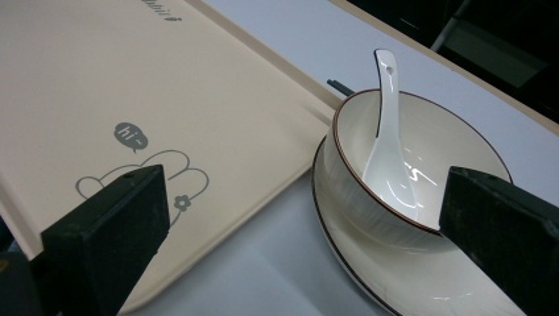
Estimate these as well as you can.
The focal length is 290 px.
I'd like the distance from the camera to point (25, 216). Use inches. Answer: 6.6 inches
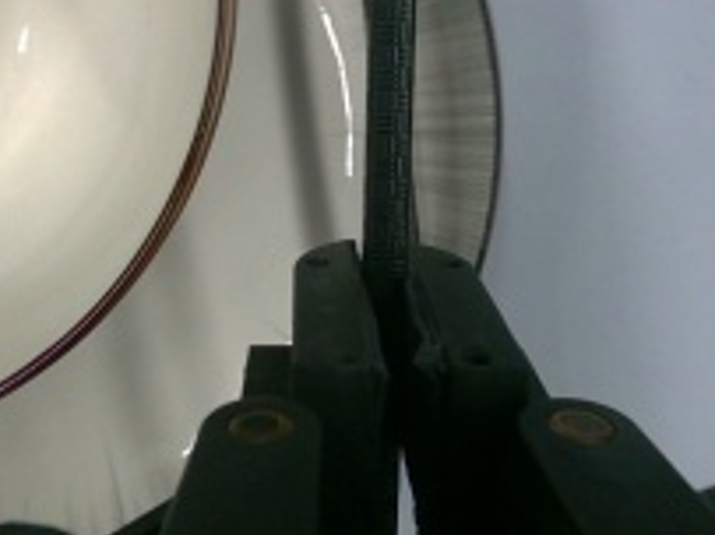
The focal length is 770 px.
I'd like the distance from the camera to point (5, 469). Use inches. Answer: 6.3 inches
